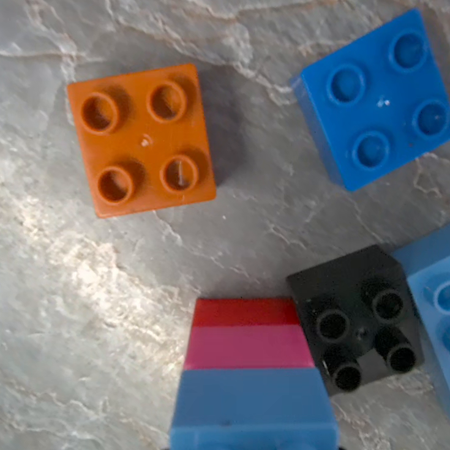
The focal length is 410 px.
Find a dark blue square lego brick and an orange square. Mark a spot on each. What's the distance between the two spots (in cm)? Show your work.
Dark blue square lego brick: at (371, 93), depth ~ 10.2 cm
Orange square: at (139, 117), depth ~ 10.0 cm
Difference across the image ~ 5.8 cm
Depth difference = 10.2 - 10.0 = 0.2 cm
Straight-line distance = sqrt(difference across the image**2 + depth difference**2) = sqrt(5.8**2 + 0.2**2) = 5.8 cm
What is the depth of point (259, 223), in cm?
12.8
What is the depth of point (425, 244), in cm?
12.6
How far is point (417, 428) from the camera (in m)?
0.150
